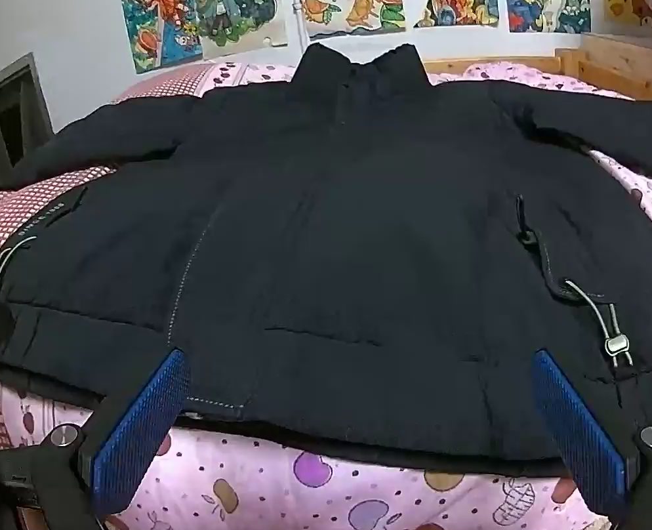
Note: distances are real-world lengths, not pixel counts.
Question: Point (x=298, y=400) and point (x=347, y=12): distance? Tell me briefly.
Answer: About 100.2 centimeters, straight-line.

Question: Point (x=509, y=437) and point (x=622, y=373): distance? Tell me briefly.
Answer: About 6.5 centimeters, straight-line.

Question: Point (x=102, y=3) and point (x=301, y=219): distance? Tell me briefly.
Answer: About 126.7 centimeters, straight-line.

Question: For this image, determine the depth of point (x=139, y=18). Tell me briefly.
Answer: Roughly 96.3 centimeters.

Question: What's the camera's distance to point (x=102, y=3)? Tell me briefly.
Answer: About 95.0 centimeters.

Question: how far away is point (x=347, y=12) from the camera in this shot
Tell me briefly.
Answer: It's 88.6 centimeters away.

